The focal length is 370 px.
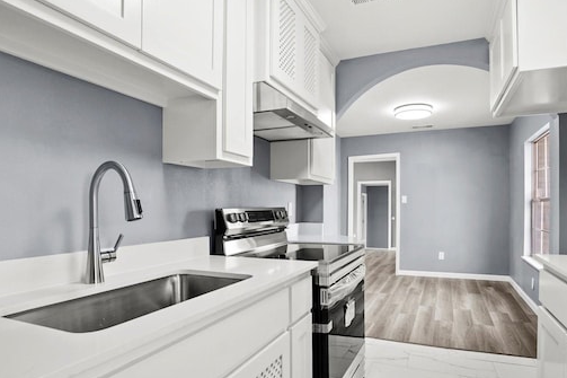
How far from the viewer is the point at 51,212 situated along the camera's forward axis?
126 centimetres

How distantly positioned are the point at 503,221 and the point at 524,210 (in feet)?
3.67

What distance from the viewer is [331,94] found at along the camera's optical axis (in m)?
3.09

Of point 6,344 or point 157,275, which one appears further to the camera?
point 157,275

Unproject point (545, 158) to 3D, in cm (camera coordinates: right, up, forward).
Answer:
(282, 33, 379)

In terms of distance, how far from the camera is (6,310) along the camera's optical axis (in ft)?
3.16

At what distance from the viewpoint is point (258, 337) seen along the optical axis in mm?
1229

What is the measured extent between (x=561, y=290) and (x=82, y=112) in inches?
75.6

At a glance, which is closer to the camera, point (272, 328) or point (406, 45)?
point (272, 328)

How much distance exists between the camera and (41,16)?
0.92 metres

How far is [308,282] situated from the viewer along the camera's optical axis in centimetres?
164

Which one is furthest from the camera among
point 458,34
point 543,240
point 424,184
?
point 424,184

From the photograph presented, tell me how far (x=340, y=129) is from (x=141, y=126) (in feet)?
14.8

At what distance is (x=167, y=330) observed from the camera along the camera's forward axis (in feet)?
2.70

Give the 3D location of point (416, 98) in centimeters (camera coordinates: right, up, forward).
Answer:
(161, 109, 435)

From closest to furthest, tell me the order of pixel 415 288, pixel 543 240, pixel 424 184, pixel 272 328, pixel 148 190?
1. pixel 272 328
2. pixel 148 190
3. pixel 543 240
4. pixel 415 288
5. pixel 424 184

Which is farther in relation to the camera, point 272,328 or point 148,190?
point 148,190

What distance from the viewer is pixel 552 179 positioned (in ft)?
9.69

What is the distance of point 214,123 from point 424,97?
342 centimetres

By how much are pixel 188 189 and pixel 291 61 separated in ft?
3.15

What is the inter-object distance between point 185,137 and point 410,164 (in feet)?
16.4

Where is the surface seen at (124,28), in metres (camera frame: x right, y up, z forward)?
(-0.47, 0.47, 1.12)

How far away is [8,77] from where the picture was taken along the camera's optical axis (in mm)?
1168
